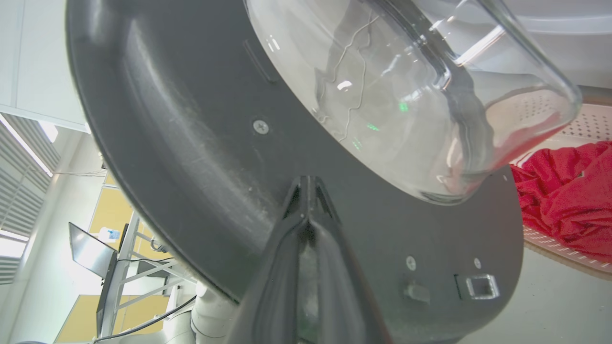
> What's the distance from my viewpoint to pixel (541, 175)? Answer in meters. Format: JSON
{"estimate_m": 0.426}
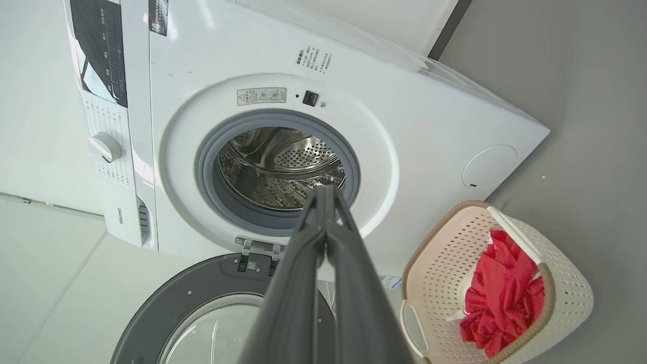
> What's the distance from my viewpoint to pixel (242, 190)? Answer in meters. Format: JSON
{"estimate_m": 0.662}
